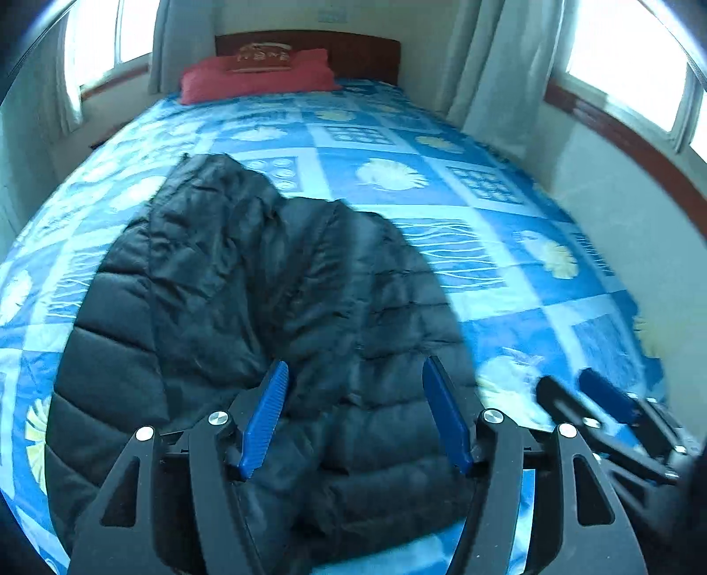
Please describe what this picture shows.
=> A dark quilted garment lies on a bed with a blue and white shell-patterned cover, with black and blue gripper fingers in the foreground and red bedding items near the headboard.
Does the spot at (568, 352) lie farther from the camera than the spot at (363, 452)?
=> Yes.
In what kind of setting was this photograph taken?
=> The photograph was taken in a bedroom with windows and light-coloured curtains.
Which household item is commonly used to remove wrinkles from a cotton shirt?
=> A clothes iron
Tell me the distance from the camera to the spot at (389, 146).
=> 22.6 inches.
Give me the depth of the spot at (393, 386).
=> 6.8 inches.
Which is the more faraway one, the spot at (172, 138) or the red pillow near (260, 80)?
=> The red pillow near (260, 80).
